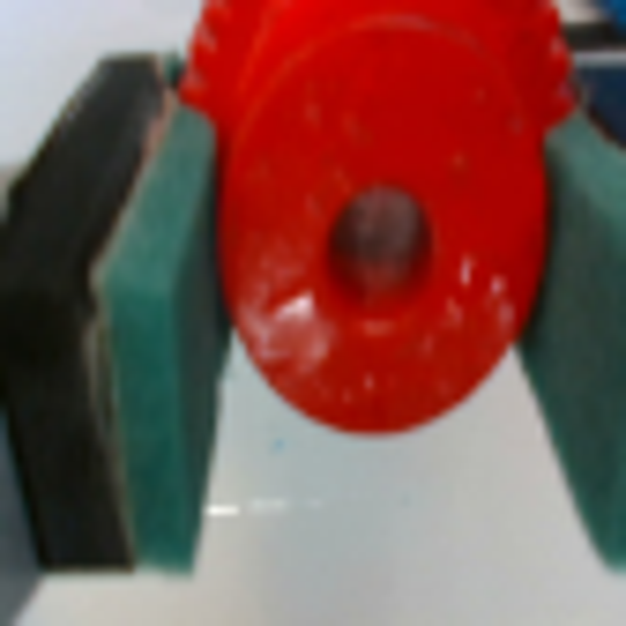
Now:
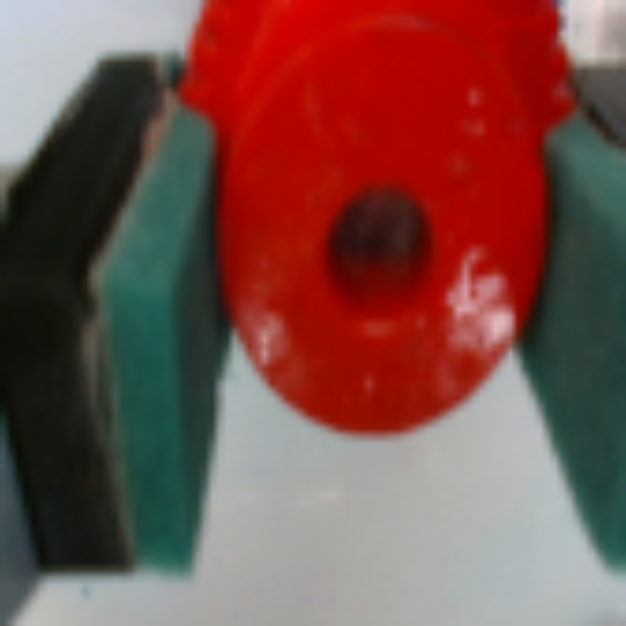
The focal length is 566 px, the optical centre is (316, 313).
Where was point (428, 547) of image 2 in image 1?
[456, 567]
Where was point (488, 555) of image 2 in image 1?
[509, 570]
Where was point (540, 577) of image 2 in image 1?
[555, 586]
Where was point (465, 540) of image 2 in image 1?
[489, 558]
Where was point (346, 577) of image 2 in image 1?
[382, 598]
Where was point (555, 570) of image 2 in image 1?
[568, 579]
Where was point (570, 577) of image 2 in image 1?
[581, 585]
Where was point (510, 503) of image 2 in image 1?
[529, 523]
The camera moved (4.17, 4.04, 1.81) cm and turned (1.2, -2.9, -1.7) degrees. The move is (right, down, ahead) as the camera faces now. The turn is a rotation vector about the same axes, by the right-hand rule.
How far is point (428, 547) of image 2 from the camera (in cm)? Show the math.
In image 1: (456, 567)
Lens distortion: too large to triangulate
Depth ≈ 36.4 cm
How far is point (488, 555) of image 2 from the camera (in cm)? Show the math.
In image 1: (509, 570)
Lens distortion: too large to triangulate
Depth ≈ 36.7 cm
